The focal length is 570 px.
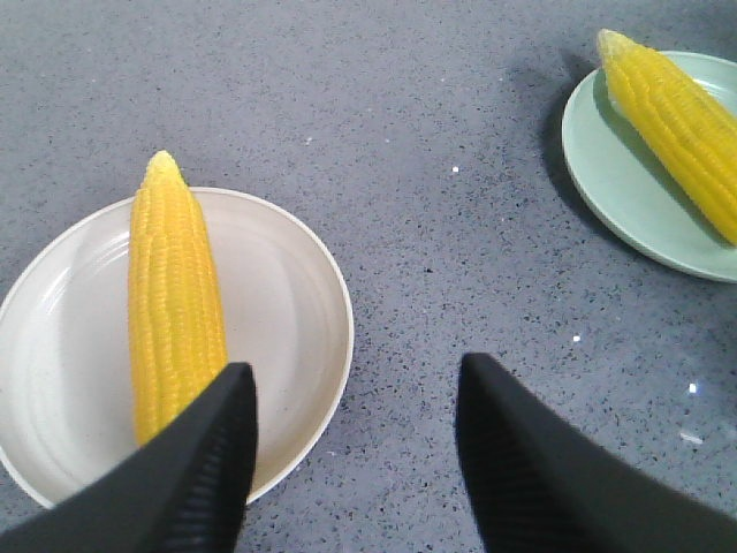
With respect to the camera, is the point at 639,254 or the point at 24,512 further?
the point at 639,254

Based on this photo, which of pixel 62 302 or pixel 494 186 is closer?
pixel 62 302

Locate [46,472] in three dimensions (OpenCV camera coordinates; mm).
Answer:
(-149, 107, 281)

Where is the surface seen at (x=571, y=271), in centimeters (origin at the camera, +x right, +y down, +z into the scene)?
(14.2, 1.0, 36.4)

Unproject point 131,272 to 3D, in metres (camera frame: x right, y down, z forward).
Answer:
(-0.118, 0.009, 0.308)

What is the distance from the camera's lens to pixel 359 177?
40.0cm

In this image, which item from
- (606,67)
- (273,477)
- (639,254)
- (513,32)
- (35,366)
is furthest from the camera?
(513,32)

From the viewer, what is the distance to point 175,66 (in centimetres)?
45.3

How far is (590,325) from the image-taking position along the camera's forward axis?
345mm

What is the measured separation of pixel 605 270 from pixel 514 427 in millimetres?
310

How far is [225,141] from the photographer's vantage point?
416mm

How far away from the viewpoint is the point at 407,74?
1.487 ft

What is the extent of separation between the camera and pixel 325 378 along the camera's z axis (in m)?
0.31

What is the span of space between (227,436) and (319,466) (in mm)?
225

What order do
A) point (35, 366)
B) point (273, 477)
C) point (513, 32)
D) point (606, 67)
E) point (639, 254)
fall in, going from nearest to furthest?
point (273, 477), point (35, 366), point (639, 254), point (606, 67), point (513, 32)

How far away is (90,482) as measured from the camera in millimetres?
284

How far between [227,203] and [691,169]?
29.5cm

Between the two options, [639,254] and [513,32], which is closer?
[639,254]

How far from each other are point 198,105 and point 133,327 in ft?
0.68

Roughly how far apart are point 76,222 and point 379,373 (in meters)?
0.22

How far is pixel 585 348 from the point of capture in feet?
1.11

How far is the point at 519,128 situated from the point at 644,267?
0.13m

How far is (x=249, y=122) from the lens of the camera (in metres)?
0.42
